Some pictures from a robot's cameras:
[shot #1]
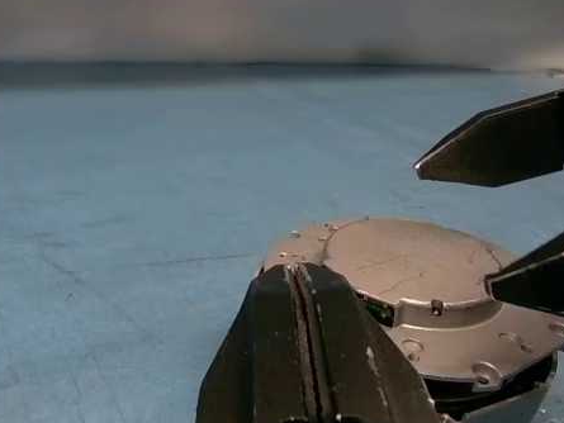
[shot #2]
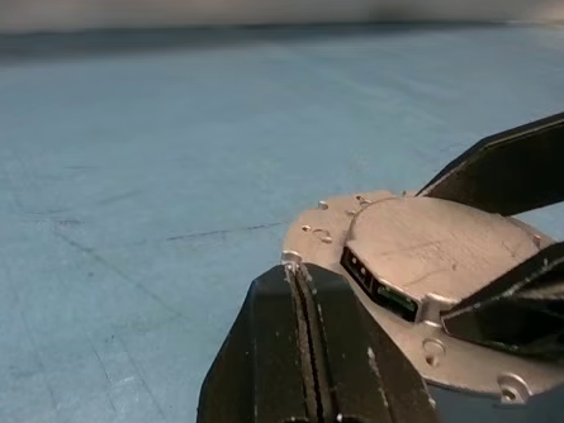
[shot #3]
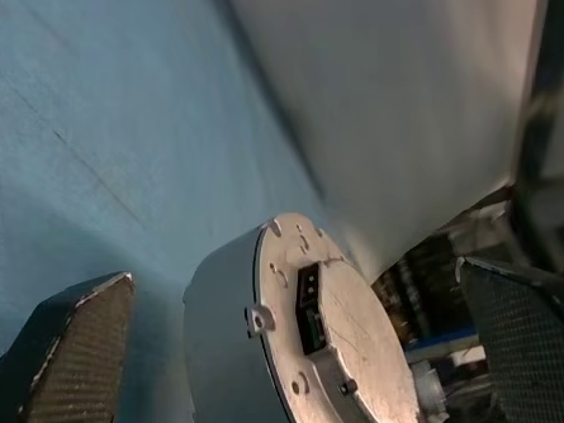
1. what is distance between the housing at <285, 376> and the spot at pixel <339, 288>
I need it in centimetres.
~4.6 cm
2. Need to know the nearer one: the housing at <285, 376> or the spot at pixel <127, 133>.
The housing at <285, 376>
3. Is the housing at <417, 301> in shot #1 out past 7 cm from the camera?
Yes
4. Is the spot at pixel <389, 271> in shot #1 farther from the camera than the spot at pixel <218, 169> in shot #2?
No
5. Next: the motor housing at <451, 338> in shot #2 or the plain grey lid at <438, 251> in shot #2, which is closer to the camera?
The motor housing
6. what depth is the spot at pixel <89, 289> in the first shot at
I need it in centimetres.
~19.4 cm
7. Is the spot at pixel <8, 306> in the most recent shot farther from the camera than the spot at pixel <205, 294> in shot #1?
No
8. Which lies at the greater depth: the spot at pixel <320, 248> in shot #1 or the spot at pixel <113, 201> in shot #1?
The spot at pixel <113, 201> in shot #1
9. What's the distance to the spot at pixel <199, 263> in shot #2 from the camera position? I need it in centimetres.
~19.3 cm
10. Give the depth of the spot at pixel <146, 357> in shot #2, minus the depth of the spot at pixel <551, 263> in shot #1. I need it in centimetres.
3.9 cm
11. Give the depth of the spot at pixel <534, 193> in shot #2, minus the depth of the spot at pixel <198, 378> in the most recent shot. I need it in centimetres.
4.7 cm
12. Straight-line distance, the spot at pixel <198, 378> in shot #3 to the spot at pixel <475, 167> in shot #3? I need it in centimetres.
~81.1 cm
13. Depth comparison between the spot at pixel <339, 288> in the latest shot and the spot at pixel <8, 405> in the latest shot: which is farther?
The spot at pixel <339, 288> in the latest shot
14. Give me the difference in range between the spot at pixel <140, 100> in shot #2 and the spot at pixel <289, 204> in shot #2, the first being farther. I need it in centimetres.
~11.2 cm
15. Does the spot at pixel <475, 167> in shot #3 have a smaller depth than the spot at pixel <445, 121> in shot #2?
No
